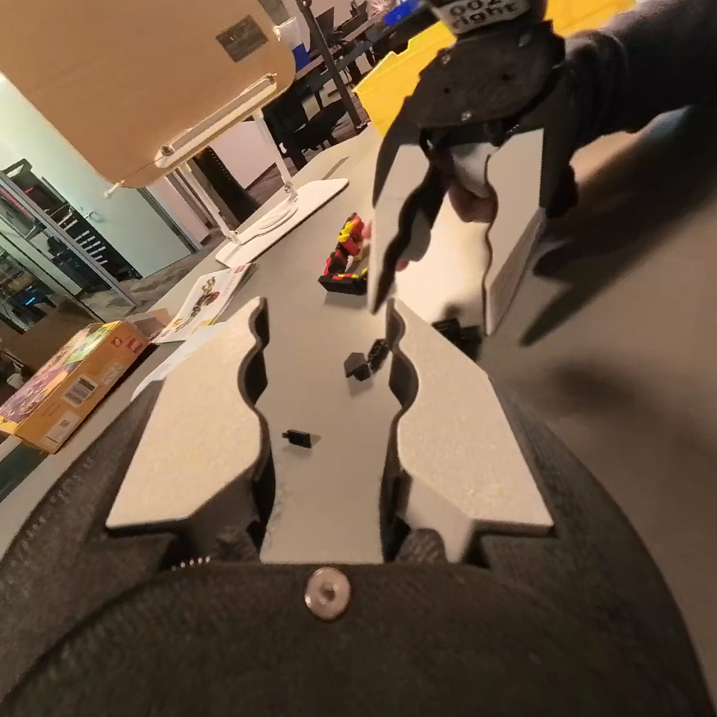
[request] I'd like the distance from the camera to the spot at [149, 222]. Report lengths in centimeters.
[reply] About 382.5 centimeters.
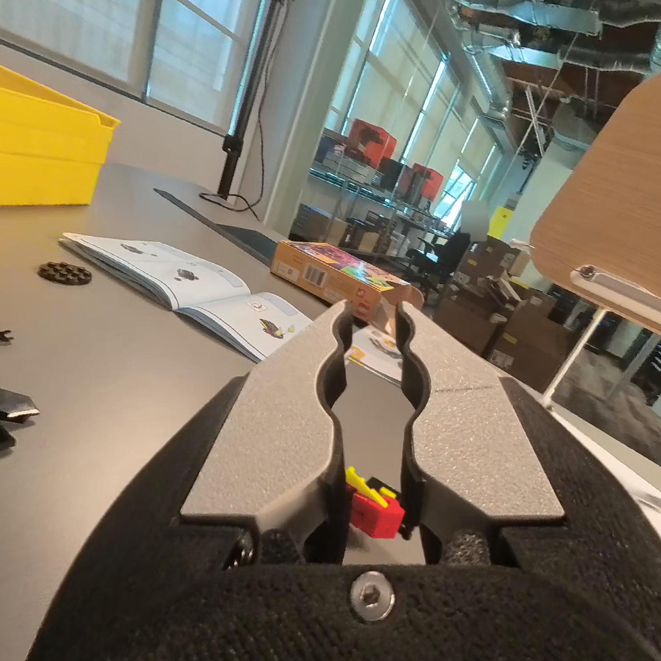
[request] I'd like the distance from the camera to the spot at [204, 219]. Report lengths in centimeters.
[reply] About 63.0 centimeters.
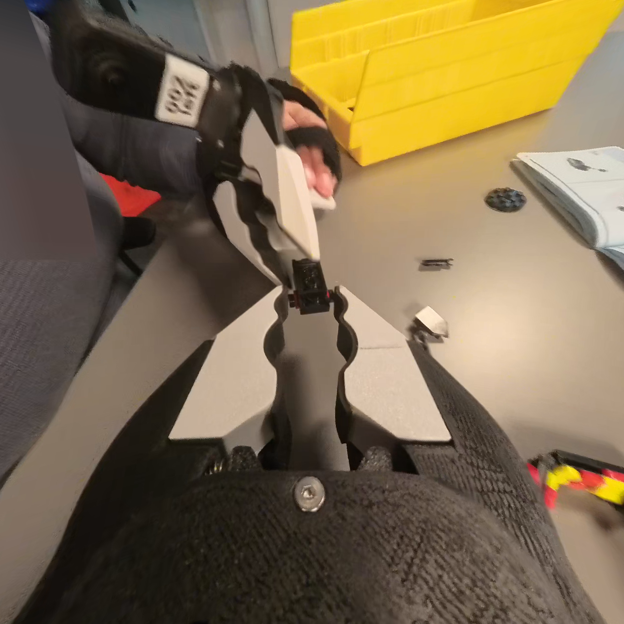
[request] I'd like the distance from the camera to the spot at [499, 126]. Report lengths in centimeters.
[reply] About 31.9 centimeters.
